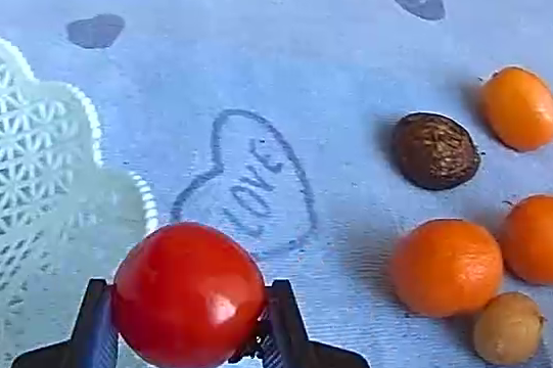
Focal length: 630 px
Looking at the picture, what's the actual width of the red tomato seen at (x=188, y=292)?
About 0.028 m.
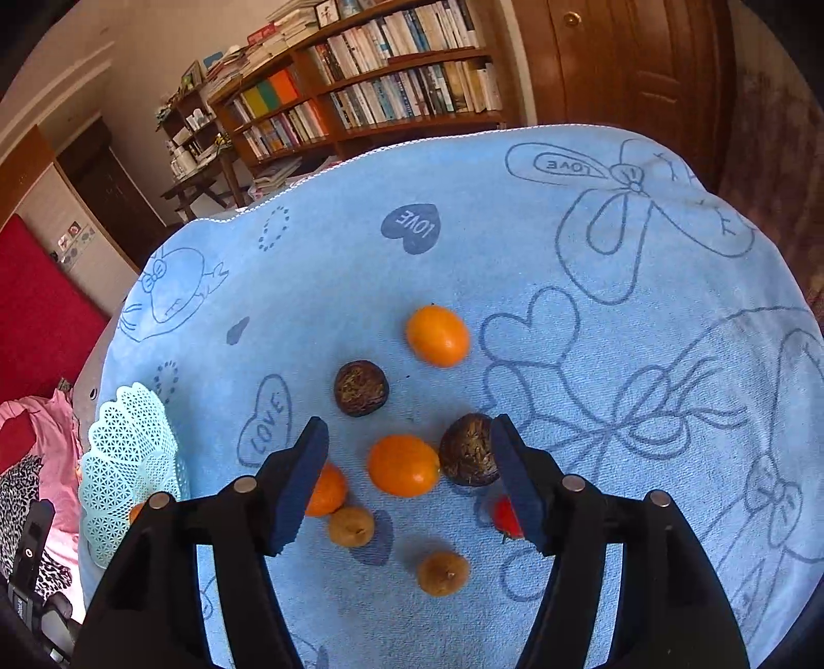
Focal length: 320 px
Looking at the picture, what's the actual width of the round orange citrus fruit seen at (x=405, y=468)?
About 0.040 m.
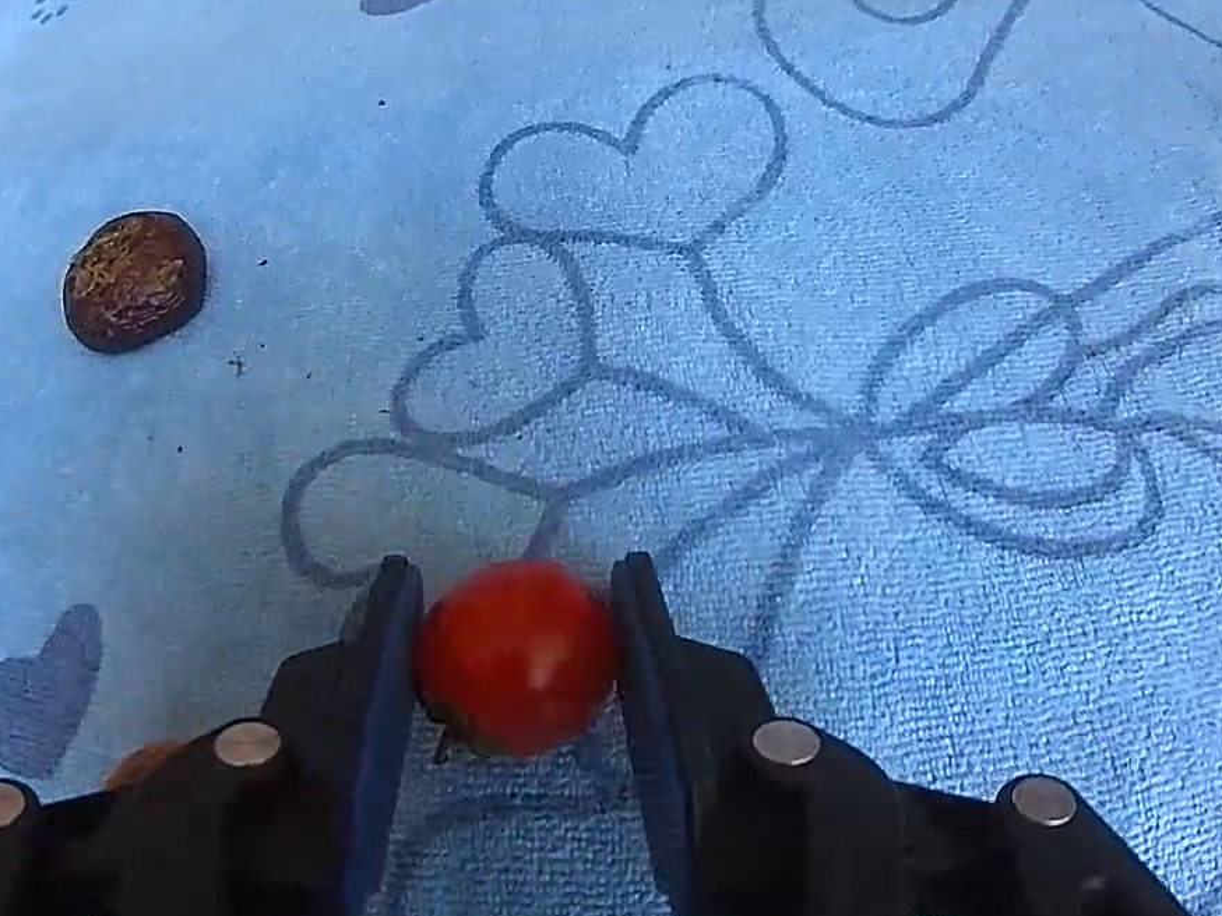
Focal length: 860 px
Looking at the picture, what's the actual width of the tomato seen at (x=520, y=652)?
About 0.026 m.
